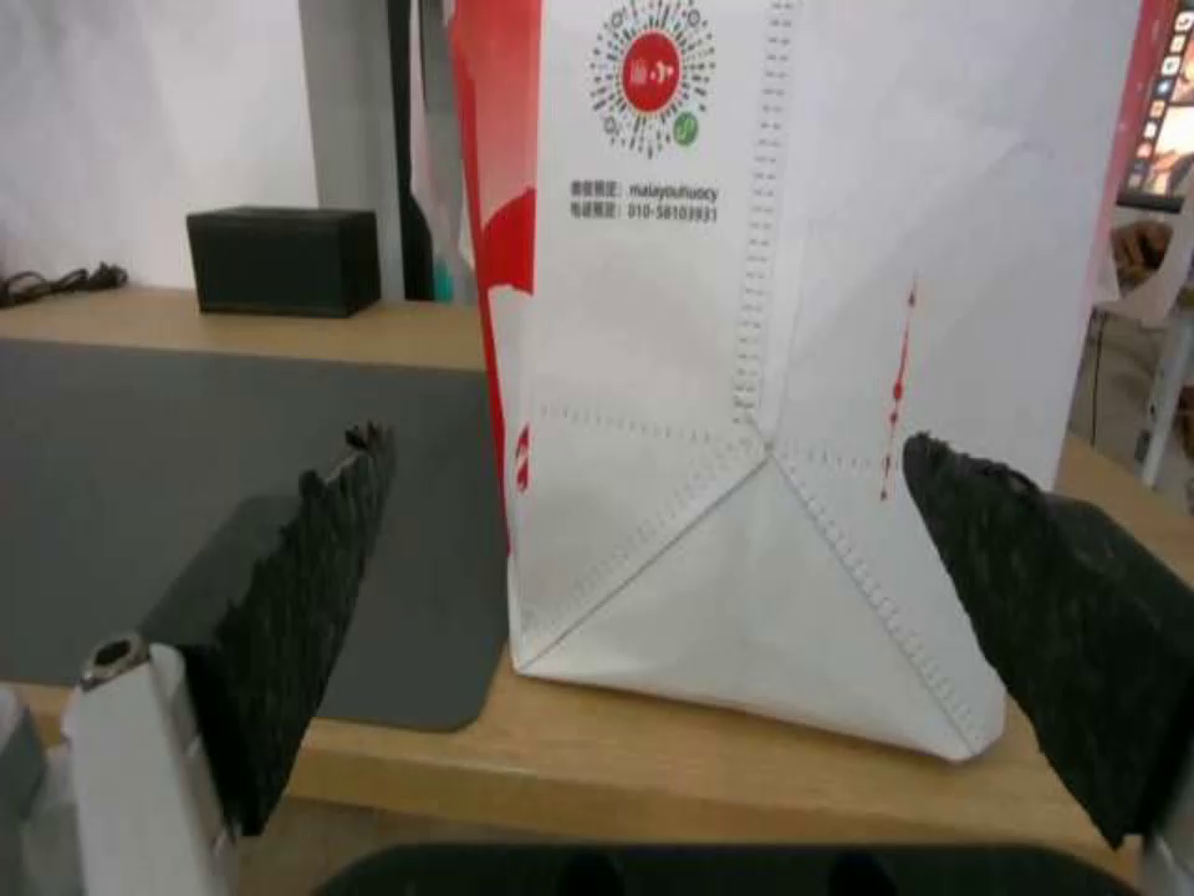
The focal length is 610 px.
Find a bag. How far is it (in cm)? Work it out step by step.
Location: (648, 441)
Edge pixels: (490, 380), (1072, 380)
Span in pixels = 1072 − 490 = 582 px
Actual span ≈ 21.9 cm
Distance from the camera = focal length × actual span / span in pixels = 610 × 21.9 / 582 = 23.0 cm
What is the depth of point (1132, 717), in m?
0.075
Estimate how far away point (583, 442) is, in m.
0.243
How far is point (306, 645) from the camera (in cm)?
8.9
